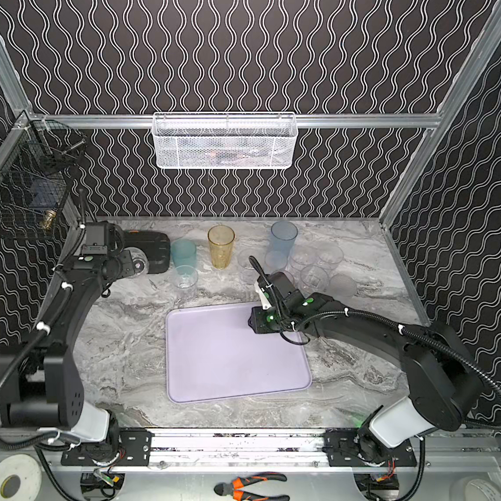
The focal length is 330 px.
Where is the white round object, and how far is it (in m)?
(476, 488), 0.712 m
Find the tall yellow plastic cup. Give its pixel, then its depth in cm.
(221, 243), 97.5 cm
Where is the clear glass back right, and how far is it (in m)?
(330, 254), 1.070 m
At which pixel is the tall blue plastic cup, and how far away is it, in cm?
(283, 233), 99.4 cm
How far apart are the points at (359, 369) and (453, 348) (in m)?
0.450
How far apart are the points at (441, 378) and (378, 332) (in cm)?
10.0
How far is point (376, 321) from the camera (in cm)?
54.0
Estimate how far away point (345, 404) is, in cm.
82.4
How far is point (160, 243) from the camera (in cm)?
107.6
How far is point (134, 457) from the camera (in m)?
0.744
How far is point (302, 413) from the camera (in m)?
0.809
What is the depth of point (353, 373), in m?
0.872
